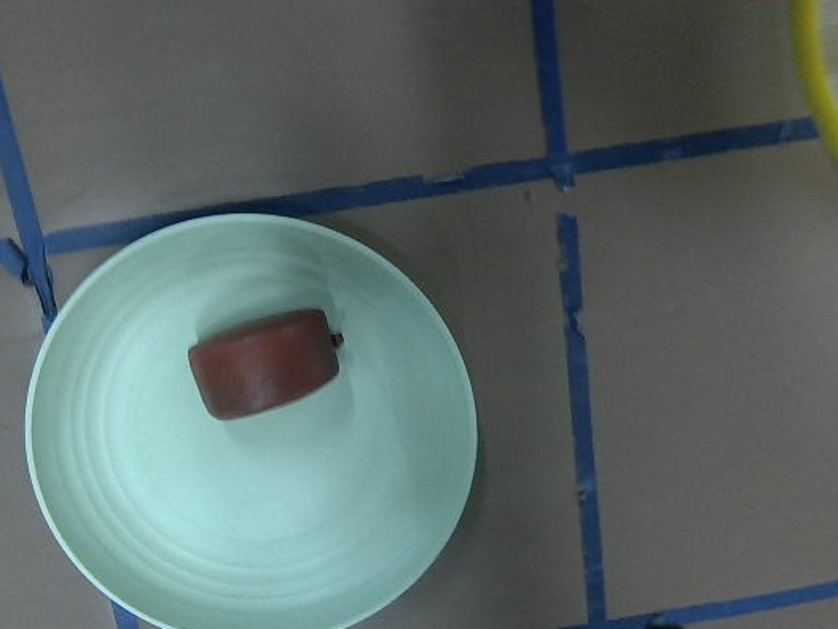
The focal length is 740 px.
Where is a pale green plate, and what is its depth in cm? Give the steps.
Position in the image: (276, 526)
Endpoints: (26, 429), (475, 429)
Span in the image = 475 - 26 = 449 px
Real span ≈ 19.8 cm
Depth = focal length × real span / span in the image = 740 × 19.8 / 449 = 32.6 cm
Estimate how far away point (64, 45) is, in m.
0.306
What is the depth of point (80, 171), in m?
0.318
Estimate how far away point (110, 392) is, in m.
0.337
